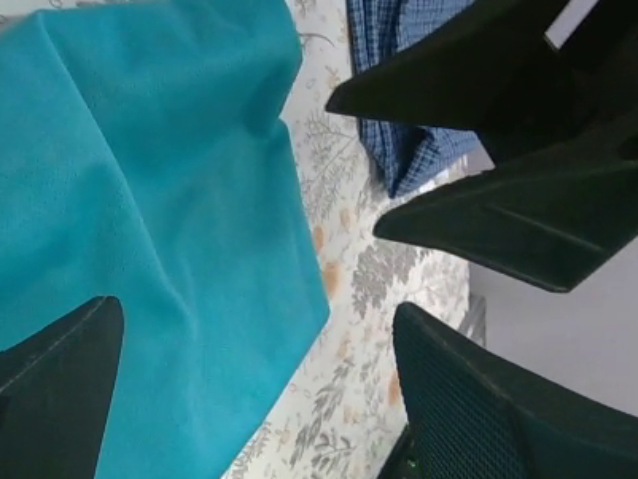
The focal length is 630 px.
point (132, 303) camera depth ... 23 cm
point (304, 38) range from camera ... 38 cm
point (597, 257) depth ... 22 cm
depth to point (78, 272) ... 21 cm
